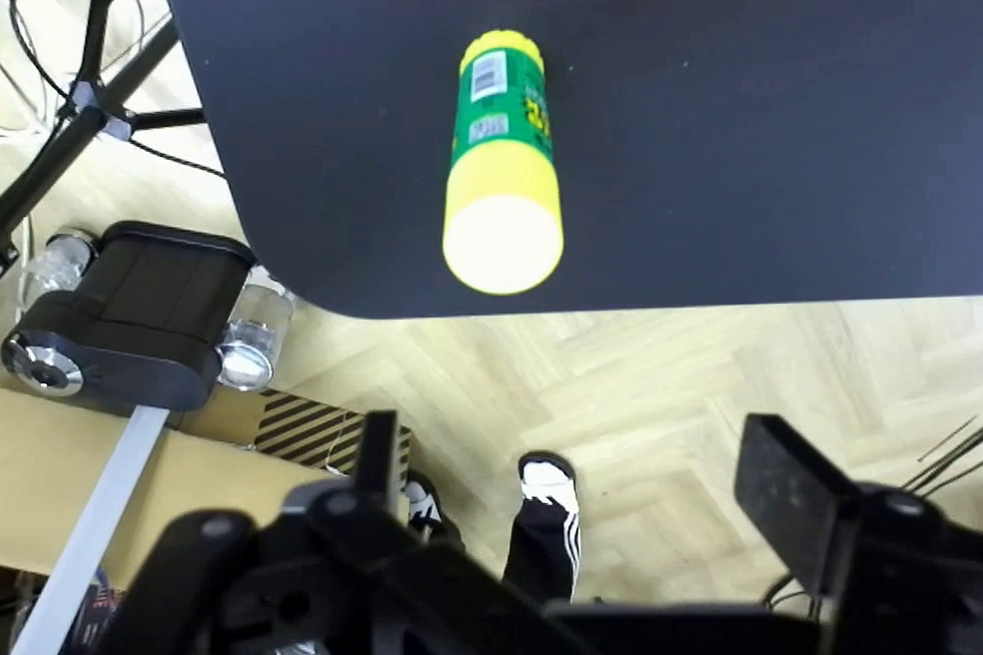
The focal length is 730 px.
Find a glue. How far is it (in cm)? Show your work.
Pixel: (500, 150)
Edges: (451, 162), (552, 162)
Apparent span = 552 - 451 = 101 px
Actual span ≈ 2.9 cm
Distance = focal length * actual span / apparent span = 730 * 2.9 / 101 = 21.0 cm
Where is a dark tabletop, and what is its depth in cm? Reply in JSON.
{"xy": [744, 180], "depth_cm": 29.3}
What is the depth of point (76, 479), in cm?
112.4
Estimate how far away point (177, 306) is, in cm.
110.7
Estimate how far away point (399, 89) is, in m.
0.274
